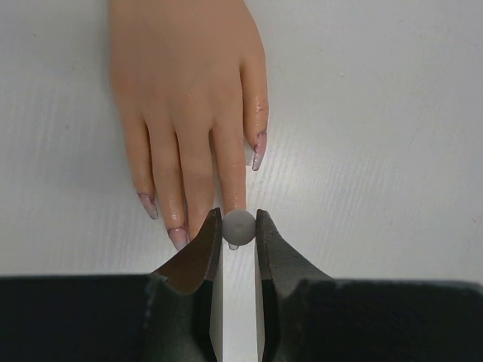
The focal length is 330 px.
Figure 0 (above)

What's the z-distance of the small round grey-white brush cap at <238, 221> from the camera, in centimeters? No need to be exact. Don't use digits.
fourteen centimetres
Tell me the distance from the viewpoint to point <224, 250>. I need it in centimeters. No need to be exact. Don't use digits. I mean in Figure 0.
twenty-two centimetres
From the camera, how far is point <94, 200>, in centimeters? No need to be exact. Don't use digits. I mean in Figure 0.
nineteen centimetres
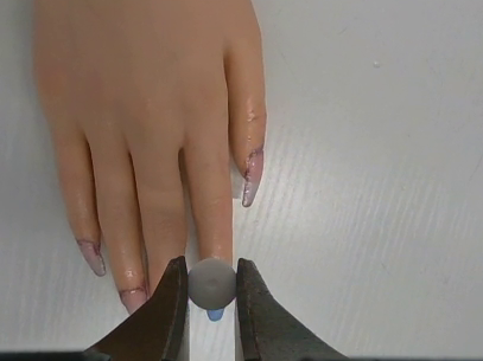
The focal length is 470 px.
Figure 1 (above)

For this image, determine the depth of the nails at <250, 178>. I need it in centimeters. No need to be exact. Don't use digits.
nineteen centimetres
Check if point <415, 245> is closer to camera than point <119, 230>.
no
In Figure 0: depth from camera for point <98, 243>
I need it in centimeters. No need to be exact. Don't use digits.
twenty centimetres
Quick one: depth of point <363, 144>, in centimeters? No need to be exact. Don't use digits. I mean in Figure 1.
twenty-two centimetres
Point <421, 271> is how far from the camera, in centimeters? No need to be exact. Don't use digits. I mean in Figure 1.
twenty-four centimetres
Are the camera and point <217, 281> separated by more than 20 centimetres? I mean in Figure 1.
no
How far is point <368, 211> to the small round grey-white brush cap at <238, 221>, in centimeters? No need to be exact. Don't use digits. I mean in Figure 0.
fourteen centimetres
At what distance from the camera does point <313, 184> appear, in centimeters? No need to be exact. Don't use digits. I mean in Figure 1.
twenty-two centimetres
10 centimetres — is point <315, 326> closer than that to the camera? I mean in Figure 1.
no
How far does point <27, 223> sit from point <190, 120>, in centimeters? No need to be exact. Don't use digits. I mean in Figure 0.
eleven centimetres
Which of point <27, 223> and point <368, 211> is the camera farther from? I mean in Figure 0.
point <368, 211>
